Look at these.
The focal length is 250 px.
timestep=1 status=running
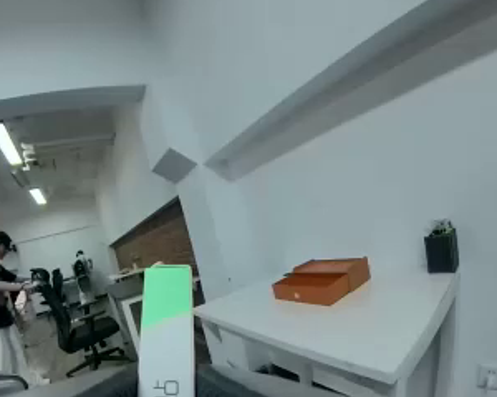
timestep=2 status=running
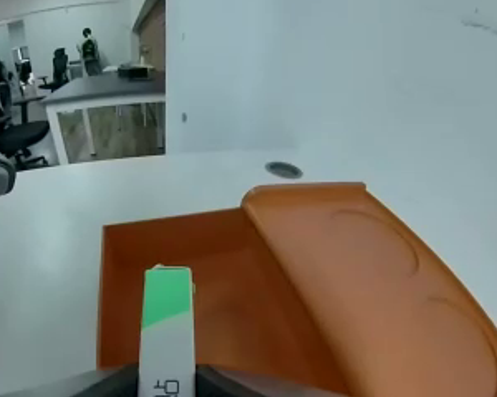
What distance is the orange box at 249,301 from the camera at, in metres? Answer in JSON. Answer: {"result_m": 0.21}
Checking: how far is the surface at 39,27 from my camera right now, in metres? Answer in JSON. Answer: {"result_m": 3.48}
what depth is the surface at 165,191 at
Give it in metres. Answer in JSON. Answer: {"result_m": 0.36}
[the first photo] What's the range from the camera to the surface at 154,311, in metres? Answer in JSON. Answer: {"result_m": 0.10}
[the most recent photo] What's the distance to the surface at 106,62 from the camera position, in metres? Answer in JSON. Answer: {"result_m": 4.42}
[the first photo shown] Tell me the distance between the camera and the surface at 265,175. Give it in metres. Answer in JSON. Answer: {"result_m": 1.46}
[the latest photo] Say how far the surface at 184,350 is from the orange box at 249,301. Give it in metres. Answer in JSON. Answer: {"result_m": 0.12}
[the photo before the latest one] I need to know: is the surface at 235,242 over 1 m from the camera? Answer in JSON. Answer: {"result": true}
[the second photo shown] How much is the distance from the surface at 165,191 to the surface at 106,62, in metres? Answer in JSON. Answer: {"result_m": 5.66}
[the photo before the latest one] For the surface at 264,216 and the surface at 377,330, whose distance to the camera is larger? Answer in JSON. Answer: {"result": "surface at 264,216"}
